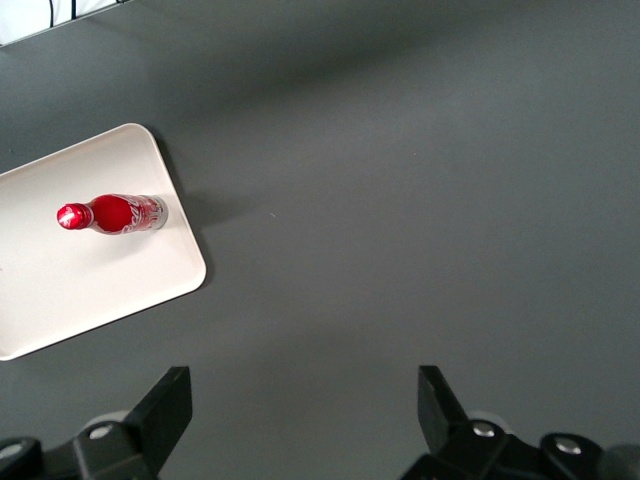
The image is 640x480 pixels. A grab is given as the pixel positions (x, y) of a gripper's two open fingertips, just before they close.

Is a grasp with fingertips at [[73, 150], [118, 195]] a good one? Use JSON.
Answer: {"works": false, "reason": "misses"}

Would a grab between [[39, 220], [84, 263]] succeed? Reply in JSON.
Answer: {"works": false, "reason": "misses"}

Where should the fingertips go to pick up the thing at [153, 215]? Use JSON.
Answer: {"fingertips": [[67, 190], [110, 237]]}

